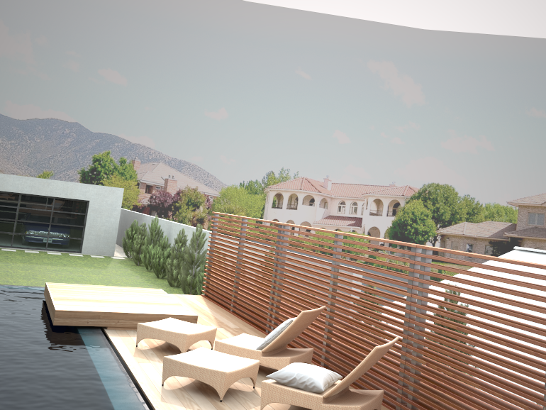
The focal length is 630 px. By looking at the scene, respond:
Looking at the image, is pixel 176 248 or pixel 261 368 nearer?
pixel 261 368

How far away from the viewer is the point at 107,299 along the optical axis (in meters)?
10.1

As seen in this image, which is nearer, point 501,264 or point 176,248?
point 501,264

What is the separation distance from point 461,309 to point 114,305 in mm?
5637

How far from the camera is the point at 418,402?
6411 millimetres

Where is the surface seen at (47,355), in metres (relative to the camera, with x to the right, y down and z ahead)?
(-2.56, 1.69, 7.48)

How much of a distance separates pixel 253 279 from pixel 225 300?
1233 millimetres

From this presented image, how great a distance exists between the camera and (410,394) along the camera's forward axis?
21.4ft

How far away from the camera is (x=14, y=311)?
31.8 feet

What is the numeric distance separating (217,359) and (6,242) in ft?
66.3

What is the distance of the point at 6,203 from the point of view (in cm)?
2467

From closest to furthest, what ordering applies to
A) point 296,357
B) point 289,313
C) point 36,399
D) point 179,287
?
point 36,399
point 296,357
point 289,313
point 179,287

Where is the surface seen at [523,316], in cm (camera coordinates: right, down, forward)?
(205, 91, 515)

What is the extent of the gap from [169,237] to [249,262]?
11581 mm

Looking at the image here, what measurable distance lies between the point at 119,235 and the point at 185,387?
25.8 metres

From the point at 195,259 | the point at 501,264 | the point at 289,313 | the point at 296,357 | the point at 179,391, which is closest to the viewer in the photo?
the point at 179,391

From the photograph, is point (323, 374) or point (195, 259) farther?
point (195, 259)

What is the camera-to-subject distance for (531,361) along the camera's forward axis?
5070mm

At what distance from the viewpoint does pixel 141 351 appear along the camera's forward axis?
8089 mm

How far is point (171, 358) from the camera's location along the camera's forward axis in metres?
6.71

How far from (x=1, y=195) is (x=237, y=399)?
20.8 m

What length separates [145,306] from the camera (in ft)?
32.3

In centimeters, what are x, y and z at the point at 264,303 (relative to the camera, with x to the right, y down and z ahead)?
(-13, 156, 1019)
